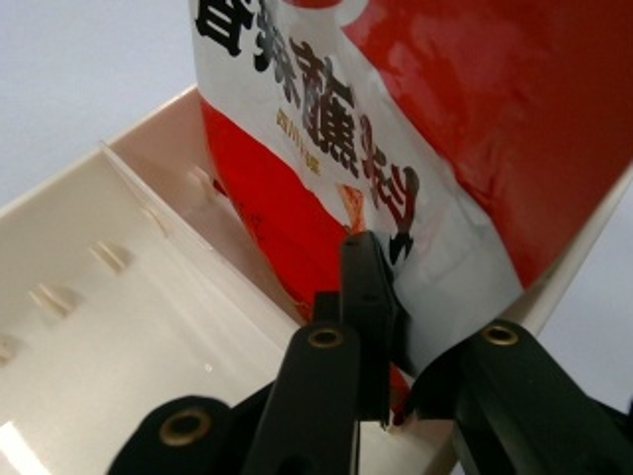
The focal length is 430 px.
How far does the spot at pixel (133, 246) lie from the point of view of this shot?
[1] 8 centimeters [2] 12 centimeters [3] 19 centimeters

3

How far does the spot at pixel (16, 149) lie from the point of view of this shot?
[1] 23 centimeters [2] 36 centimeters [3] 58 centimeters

1

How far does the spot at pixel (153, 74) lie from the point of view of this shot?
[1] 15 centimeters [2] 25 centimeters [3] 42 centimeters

2

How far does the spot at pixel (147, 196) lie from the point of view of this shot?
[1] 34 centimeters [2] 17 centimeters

2

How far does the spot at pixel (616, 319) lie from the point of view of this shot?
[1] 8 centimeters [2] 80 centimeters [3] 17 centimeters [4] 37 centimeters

3

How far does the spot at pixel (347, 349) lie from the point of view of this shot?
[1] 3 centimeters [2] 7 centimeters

2

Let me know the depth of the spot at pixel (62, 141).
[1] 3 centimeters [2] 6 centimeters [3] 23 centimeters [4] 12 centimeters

3

